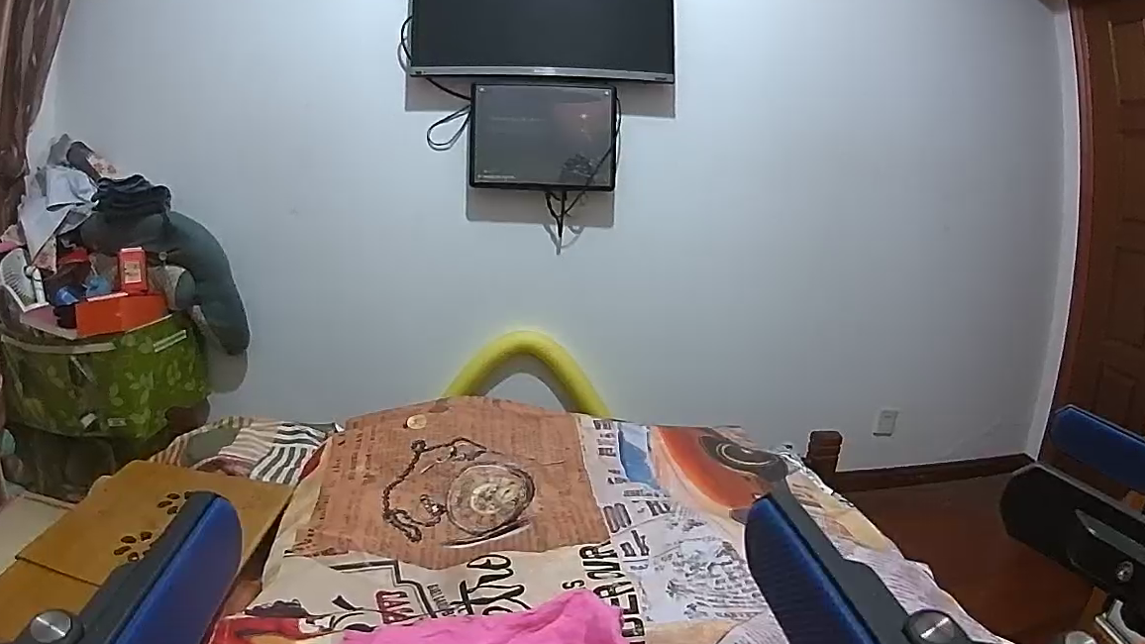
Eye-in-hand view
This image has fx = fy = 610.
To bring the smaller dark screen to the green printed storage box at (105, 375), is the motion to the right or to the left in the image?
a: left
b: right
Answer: a: left
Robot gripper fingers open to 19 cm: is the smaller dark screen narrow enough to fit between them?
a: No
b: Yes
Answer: a: No
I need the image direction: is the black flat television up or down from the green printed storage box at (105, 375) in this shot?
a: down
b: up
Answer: b: up
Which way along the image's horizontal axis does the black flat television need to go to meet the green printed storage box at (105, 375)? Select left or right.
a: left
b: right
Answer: a: left
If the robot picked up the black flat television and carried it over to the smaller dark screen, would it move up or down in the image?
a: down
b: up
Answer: a: down
